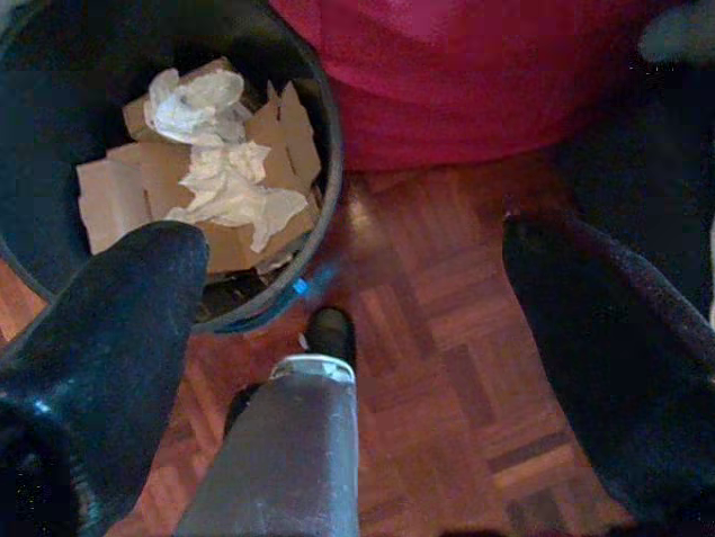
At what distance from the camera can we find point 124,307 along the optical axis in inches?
2.62

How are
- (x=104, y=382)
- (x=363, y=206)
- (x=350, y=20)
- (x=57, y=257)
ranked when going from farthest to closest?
(x=363, y=206), (x=57, y=257), (x=350, y=20), (x=104, y=382)

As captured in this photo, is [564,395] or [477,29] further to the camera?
[477,29]

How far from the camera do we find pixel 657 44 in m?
0.383

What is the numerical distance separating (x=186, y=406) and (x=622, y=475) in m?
0.656

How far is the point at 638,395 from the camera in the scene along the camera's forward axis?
6.4cm

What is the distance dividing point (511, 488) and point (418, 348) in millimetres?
241

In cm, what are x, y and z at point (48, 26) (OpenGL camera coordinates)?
(-24.9, 19.5, -36.2)

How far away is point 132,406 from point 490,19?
1.170 feet

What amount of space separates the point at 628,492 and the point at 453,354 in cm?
58.5

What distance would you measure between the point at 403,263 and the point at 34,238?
1.384 ft

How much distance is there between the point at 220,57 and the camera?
44.5 cm

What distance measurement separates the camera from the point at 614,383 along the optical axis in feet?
0.224

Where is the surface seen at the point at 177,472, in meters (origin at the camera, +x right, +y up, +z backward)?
(-0.256, -0.289, -0.643)

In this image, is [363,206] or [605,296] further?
[363,206]

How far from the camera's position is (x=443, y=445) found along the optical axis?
642mm

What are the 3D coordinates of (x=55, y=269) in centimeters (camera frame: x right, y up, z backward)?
(-25.6, -0.1, -38.1)

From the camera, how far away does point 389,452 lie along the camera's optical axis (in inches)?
25.38

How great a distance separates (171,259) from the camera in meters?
0.082

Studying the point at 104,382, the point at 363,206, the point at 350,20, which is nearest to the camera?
the point at 104,382

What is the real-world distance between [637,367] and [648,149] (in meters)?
0.453

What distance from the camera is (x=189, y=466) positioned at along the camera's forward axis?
642 mm

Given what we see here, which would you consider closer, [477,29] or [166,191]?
[477,29]
